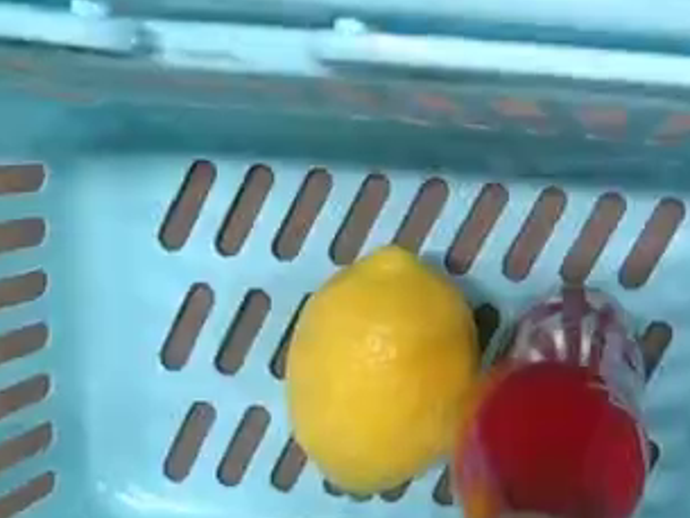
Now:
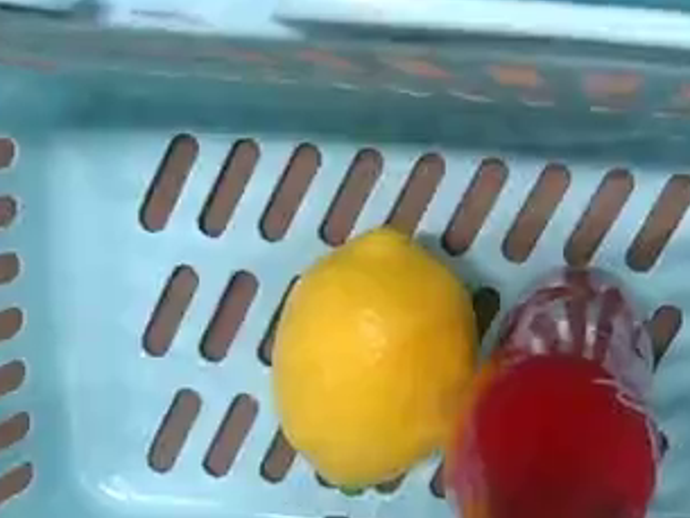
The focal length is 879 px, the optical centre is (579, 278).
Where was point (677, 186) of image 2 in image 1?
[666, 209]
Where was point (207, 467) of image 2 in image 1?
[220, 475]
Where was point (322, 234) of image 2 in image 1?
[332, 254]
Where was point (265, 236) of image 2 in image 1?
[278, 256]
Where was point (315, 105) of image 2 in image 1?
[327, 133]
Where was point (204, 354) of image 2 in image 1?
[219, 367]
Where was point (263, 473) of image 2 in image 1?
[274, 482]
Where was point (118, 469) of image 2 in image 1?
[135, 477]
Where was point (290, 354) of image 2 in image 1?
[302, 366]
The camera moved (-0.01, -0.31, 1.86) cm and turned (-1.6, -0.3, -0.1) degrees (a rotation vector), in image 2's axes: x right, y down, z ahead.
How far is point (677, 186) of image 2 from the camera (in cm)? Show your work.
In image 1: (666, 209)
Lens distortion: small
Corrected for the turn = (666, 209) rotated by (1.6, 0.3, 0.1) degrees = (671, 184)
Disparity in x = 671 − 677 = -6 px, too small to triangulate
Depth by eye ≈ 30.2 cm
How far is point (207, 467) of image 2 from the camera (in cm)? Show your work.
In image 1: (220, 475)
Lens distortion: small
Corrected for the turn = (220, 475) rotated by (1.6, 0.3, 0.1) degrees = (227, 448)
Disparity in x = 227 − 207 = 20 px
Pixels from centre = 227 − 579 = -352 px
Depth = (focal length × move right − pixels from centre × move ahead) / disparity = (879 × (-0.01) − (-352) × 1.86) / 20 = (-8.79 − (-654.72)) / 20 = 645.93 / 20 = 32.3 cm
